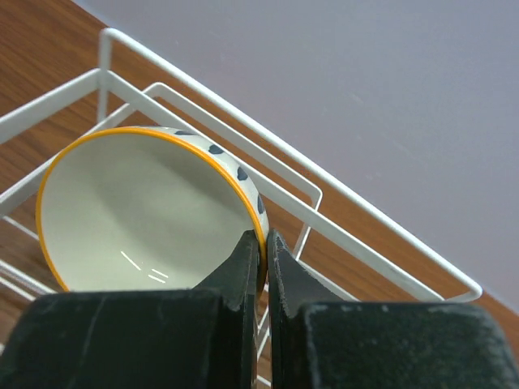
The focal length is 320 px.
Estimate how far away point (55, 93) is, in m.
0.163
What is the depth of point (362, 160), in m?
0.359
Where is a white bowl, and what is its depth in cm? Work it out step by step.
Pixel: (143, 208)
Edge pixels: (36, 209), (263, 207)
Size in pixels = √((263 - 36)² + (209 - 207)²) = 227 px
Actual size ≈ 10.5 cm
Depth = focal length · actual size / size in pixels = 320 · 10.5 / 227 = 14.8 cm
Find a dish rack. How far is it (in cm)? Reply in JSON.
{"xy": [101, 80], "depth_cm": 18.5}
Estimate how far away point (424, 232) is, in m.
0.390
